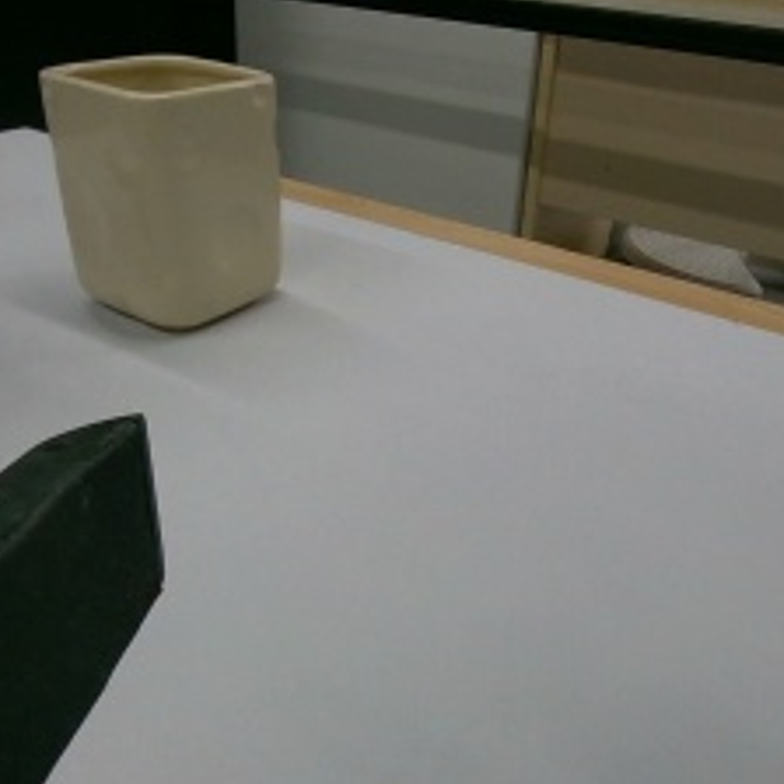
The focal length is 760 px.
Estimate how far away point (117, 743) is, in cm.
17.7
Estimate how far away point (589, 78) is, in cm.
142.5
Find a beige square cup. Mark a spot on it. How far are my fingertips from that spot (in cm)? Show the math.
Where the fingertips would meet: pixel (502, 453), depth ≈ 11.2 cm
Beige square cup: pixel (159, 117), depth ≈ 29.6 cm
Forward = object depth − fingertip depth = 29.6 − 11.2 = 18.4 cm
Right of the fingertips ≈ -11.9 cm
Down from the fingertips ≈ -11.8 cm
Total distance = √(forward² + right² + down²) = √(18.4² + (-11.9)² + (-11.8)²) = 24.9 cm
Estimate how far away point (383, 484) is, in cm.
26.8
